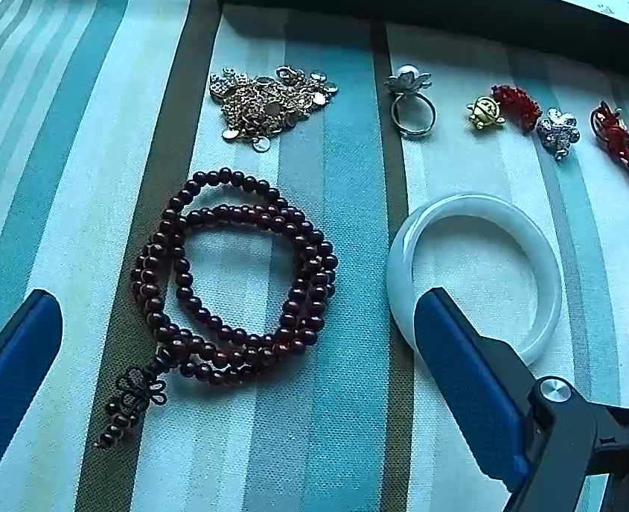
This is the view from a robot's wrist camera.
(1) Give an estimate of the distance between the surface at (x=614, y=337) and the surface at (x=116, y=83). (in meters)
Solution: 0.239 m
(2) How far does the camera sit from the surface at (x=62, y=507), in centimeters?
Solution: 11.1 cm
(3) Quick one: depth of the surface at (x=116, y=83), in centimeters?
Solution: 17.3 cm
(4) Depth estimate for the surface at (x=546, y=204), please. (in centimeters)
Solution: 17.9 cm
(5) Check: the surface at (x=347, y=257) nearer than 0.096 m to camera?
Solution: No
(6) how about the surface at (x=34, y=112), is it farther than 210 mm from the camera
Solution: No
